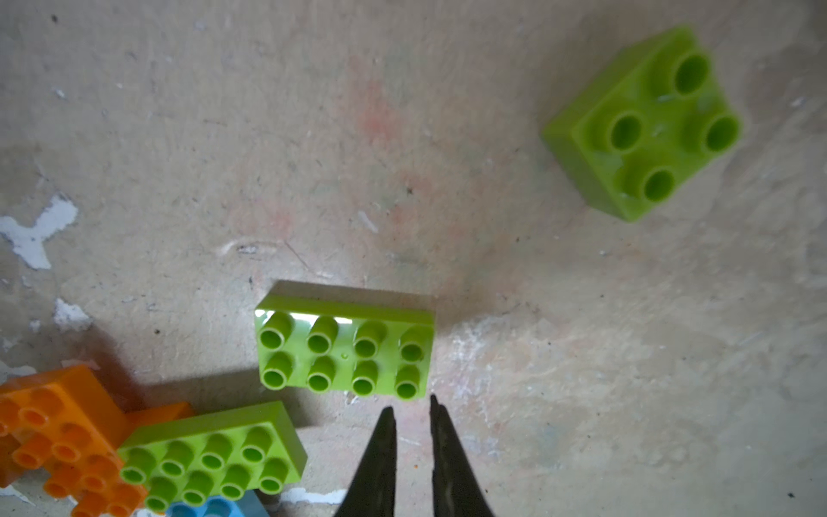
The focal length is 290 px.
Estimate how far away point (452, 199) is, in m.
0.097
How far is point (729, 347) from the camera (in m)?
0.119
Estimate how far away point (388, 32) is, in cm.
8.1
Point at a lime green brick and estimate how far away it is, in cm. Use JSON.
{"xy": [225, 453], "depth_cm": 11.0}
